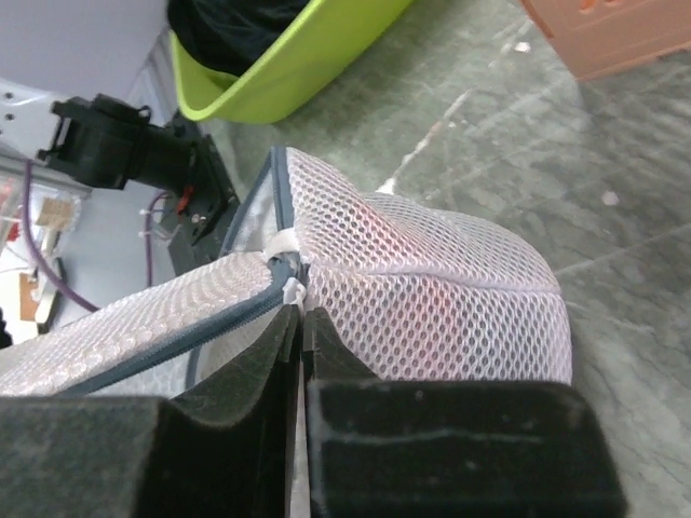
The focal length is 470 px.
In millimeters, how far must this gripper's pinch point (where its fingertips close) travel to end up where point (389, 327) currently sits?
29

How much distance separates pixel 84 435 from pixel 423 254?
0.146 meters

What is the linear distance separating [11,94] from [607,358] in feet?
1.640

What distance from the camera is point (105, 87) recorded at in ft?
2.360

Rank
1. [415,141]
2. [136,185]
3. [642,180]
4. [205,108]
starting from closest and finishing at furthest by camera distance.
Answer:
[642,180] → [415,141] → [205,108] → [136,185]

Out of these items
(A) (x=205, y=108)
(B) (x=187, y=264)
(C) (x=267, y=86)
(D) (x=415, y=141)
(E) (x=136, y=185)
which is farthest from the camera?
(E) (x=136, y=185)

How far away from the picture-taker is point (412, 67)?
34.6cm

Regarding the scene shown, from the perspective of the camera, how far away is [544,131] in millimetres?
270

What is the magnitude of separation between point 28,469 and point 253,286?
123 mm

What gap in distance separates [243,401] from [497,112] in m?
0.270

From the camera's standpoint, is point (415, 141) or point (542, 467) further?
point (415, 141)

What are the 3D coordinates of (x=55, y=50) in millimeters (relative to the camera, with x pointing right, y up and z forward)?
(-417, 300, 647)

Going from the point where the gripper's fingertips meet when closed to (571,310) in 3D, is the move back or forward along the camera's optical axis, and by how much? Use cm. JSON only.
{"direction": "forward", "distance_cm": 9.5}

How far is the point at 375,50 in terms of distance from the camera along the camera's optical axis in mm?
376

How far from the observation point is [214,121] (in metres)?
0.539

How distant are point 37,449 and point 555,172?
0.275 m

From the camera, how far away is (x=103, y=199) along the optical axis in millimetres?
745

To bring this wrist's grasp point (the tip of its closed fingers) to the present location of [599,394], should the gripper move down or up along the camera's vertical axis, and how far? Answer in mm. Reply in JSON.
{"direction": "down", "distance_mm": 47}

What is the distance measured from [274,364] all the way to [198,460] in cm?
5.5

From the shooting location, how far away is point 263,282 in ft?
0.499

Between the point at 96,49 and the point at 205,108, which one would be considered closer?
the point at 205,108

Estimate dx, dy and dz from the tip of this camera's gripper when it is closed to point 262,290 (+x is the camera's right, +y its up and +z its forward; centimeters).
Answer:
(-1.4, 0.8, 0.2)

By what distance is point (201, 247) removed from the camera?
49.8cm

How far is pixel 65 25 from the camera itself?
0.631 m

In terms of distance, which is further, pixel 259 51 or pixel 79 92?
pixel 79 92

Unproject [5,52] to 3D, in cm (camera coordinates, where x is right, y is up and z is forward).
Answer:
(-47.1, 28.7, 61.9)

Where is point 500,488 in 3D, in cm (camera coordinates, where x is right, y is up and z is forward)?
(1.0, -1.4, 3.0)
